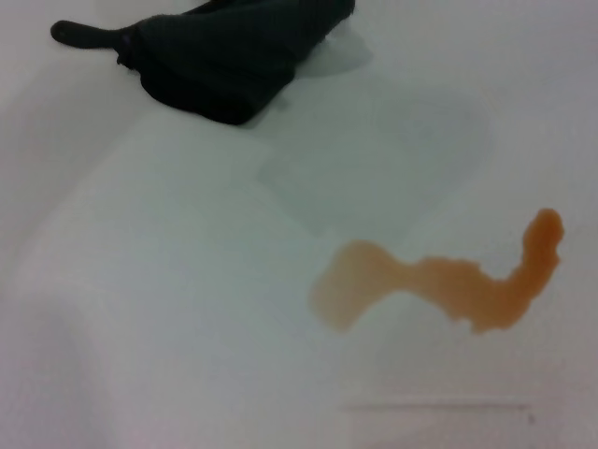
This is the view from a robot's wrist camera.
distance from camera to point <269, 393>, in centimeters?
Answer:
24.7 cm from the camera.
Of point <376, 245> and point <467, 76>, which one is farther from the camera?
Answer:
Point <467, 76>.
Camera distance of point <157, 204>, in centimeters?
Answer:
Depth: 29.4 cm.
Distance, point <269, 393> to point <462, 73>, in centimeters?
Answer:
20.8 cm
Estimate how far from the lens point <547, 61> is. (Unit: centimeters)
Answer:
Point <547, 61> sits about 32.9 cm away.
